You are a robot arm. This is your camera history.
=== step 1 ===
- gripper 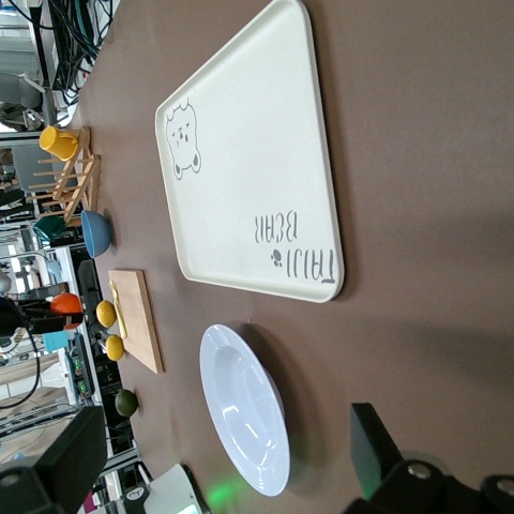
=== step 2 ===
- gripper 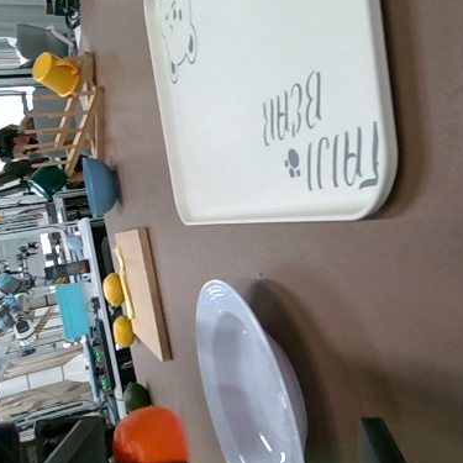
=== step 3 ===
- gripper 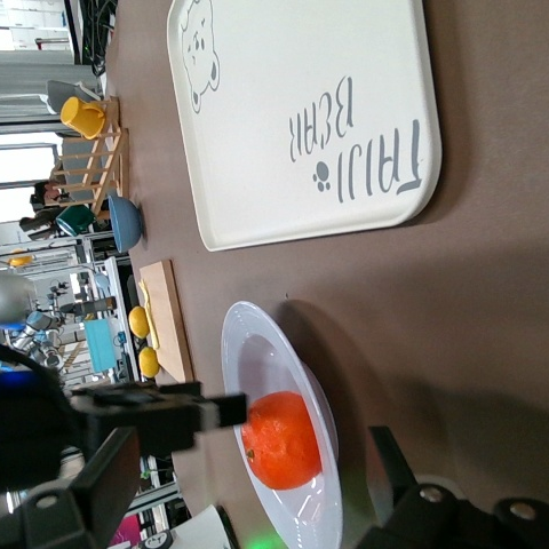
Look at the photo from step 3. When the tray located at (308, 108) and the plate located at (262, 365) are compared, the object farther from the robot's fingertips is the plate.
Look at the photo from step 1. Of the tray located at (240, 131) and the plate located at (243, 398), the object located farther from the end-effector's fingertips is the plate.
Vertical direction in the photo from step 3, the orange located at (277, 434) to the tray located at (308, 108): up.
